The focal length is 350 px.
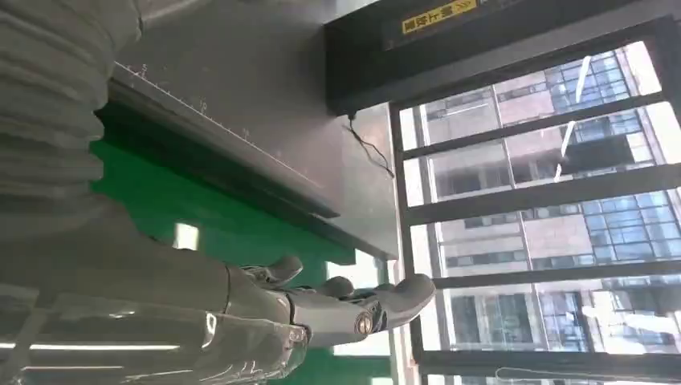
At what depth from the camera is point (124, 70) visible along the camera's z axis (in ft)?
0.736
